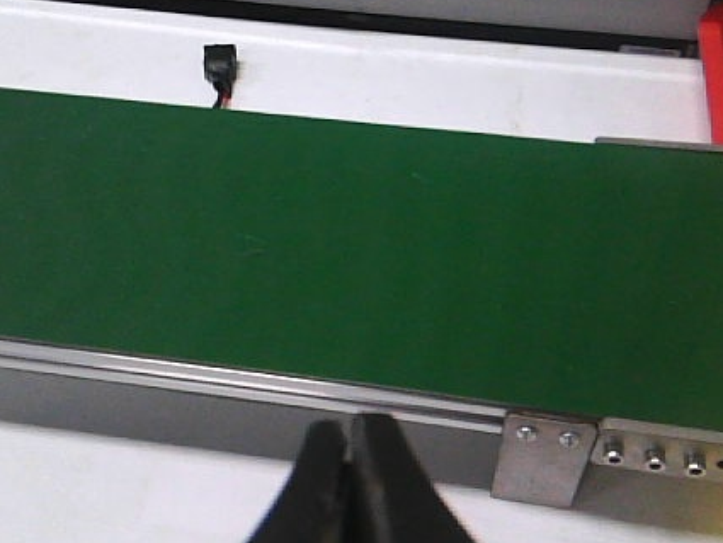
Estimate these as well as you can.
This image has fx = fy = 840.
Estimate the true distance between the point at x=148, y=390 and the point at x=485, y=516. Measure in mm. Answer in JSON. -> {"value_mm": 150}
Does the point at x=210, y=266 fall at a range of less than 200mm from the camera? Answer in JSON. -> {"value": false}
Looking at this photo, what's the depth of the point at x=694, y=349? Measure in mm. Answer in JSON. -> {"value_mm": 325}
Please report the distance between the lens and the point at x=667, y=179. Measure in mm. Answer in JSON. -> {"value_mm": 382}
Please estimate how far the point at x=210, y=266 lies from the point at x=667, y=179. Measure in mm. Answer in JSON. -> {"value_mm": 208}
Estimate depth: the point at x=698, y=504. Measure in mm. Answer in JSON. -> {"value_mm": 358}
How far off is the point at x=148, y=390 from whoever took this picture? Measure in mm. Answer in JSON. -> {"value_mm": 342}
